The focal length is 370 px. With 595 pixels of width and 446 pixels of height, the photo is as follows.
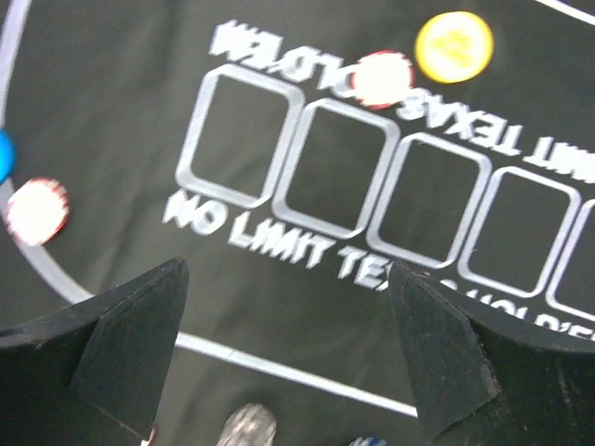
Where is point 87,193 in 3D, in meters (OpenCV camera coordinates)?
(-0.164, -0.022, 0.287)

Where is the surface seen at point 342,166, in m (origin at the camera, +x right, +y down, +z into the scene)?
(0.037, -0.043, 0.286)

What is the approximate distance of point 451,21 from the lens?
0.273 meters

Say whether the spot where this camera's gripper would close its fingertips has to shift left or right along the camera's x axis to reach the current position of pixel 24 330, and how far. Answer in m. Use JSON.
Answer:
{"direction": "left", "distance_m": 0.053}

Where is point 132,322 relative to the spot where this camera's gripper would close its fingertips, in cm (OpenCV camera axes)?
(-4.1, 0.8, -5.2)

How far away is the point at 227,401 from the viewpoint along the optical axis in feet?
1.009

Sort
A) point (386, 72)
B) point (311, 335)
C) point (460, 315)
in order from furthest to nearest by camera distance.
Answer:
point (311, 335)
point (386, 72)
point (460, 315)

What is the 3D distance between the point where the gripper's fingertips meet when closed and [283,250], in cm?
14.4

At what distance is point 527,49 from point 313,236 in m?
0.217

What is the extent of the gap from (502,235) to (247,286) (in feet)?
0.687

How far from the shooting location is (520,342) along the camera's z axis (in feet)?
0.228

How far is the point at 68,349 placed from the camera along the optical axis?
69 mm

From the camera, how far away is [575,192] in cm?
28.9

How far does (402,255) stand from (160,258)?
7.64 inches

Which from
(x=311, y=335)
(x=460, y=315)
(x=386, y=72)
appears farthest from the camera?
(x=311, y=335)

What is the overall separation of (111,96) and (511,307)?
36.2 centimetres

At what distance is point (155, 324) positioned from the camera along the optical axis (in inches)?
4.47

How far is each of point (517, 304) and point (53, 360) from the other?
0.329m

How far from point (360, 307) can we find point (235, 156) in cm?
15.7

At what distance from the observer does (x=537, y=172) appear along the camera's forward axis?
287 millimetres

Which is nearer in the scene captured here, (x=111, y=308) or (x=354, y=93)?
(x=111, y=308)

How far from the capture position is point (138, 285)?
0.108m

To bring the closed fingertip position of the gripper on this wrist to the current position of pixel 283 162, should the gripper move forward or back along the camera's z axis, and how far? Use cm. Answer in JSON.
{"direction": "forward", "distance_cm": 13.6}

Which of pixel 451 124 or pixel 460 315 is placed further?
pixel 451 124

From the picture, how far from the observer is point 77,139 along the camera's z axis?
11.12 inches

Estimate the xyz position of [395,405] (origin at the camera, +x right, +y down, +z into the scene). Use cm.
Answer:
(8.5, 15.6, 30.9)

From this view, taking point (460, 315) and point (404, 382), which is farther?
point (404, 382)
